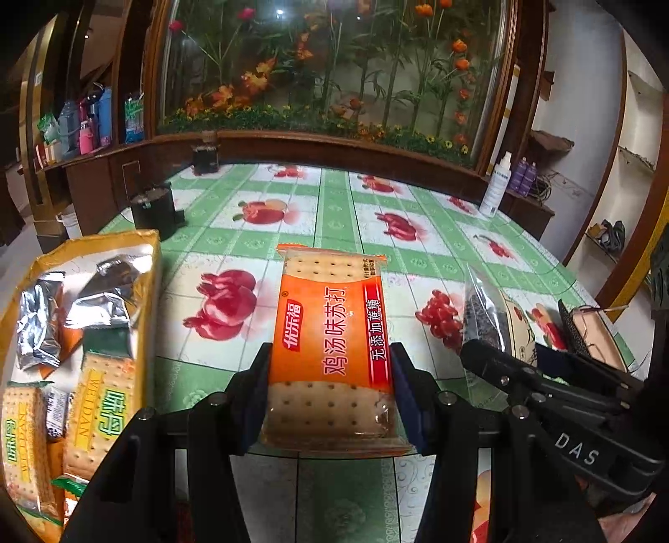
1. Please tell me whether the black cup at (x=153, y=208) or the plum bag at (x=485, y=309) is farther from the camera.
black cup
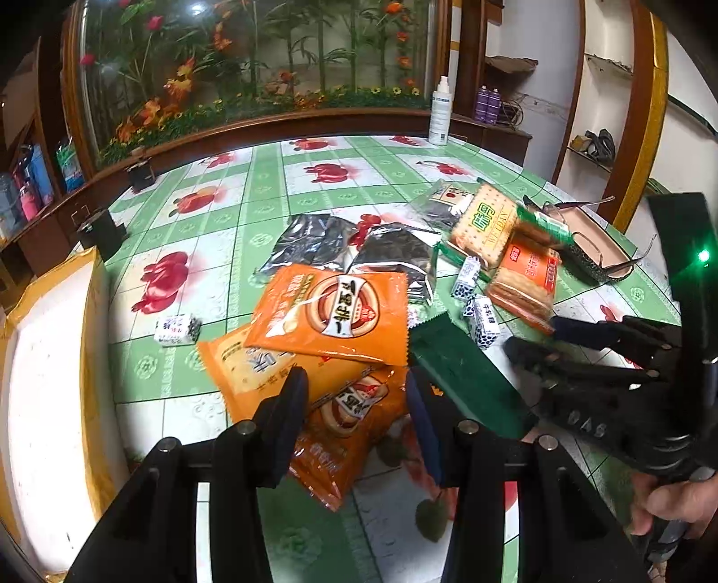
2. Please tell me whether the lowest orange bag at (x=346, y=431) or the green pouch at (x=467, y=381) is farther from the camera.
green pouch
